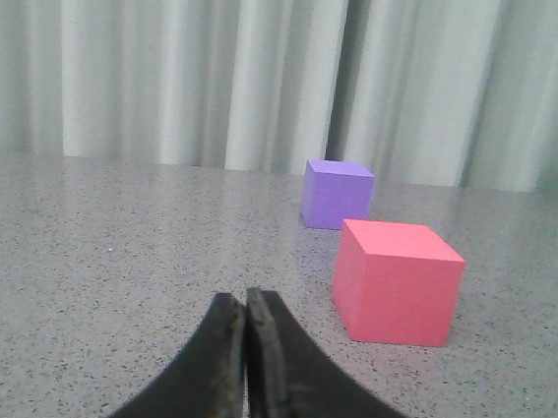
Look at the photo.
Operator: 0.066 meters wide hole, the red-pink cube located at column 398, row 281 pass or not
Format: JSON
Robot: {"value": false}
Operator: Using depth, how far is the purple cube located at column 337, row 193 from the red-pink cube located at column 398, row 281 (meters)? Roughly is fine. Format: JSON
Robot: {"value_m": 0.20}
Operator: What's the z-distance of the red-pink cube located at column 398, row 281 from the camera (meters)? Roughly is fine. Format: JSON
Robot: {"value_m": 0.29}
